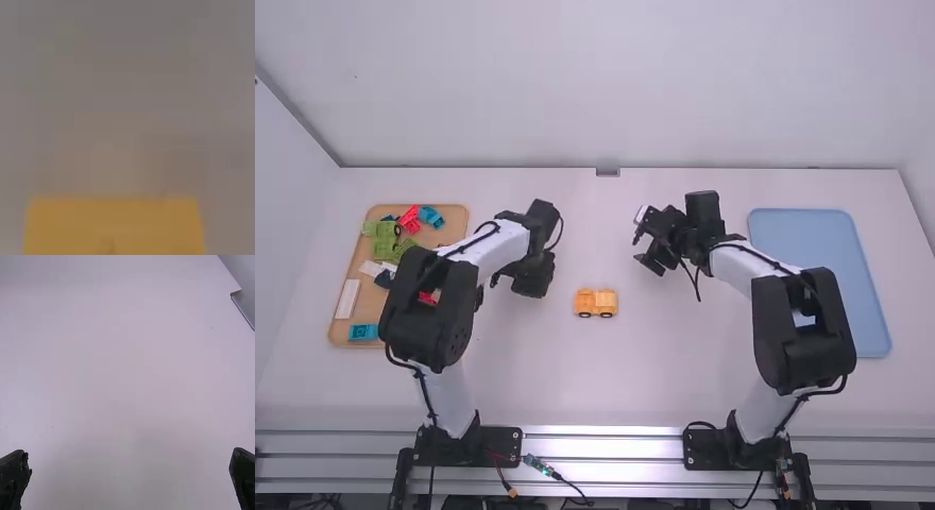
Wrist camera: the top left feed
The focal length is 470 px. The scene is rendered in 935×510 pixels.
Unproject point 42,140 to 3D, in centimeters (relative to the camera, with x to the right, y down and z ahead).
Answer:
(-2.0, 0.3, 10.9)

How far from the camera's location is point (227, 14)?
0.338 ft

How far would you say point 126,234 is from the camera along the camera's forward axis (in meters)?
0.083

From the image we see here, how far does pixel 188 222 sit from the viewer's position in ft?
0.281

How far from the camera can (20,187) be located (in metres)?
0.112

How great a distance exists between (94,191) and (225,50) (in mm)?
44

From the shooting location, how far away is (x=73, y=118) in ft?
0.353

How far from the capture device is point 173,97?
0.108m

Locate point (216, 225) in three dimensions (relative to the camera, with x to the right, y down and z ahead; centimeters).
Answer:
(2.3, 2.5, 11.8)

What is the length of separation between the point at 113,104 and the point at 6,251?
1.88 inches

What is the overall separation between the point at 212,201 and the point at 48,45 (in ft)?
0.177

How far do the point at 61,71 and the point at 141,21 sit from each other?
0.020m

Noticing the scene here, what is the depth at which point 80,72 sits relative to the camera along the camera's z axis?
105 mm

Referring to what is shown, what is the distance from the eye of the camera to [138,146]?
0.363ft

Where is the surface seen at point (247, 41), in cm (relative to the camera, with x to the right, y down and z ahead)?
(2.5, -1.8, 10.5)

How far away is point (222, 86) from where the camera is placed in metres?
0.108
